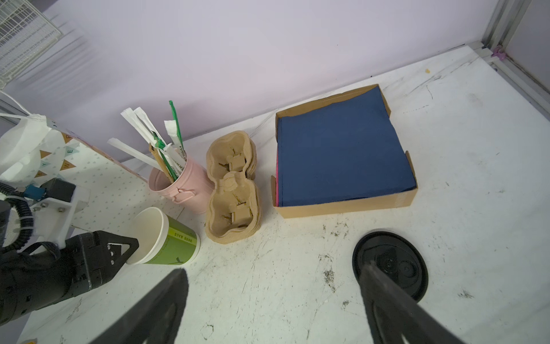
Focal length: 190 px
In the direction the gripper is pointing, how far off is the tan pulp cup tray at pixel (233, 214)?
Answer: 9.4 in.
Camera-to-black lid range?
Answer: 10.5 in.
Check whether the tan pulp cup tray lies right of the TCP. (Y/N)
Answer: N.
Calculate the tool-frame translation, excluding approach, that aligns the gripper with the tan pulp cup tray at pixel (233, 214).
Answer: Left: 2.8 in, down: 6.4 in.
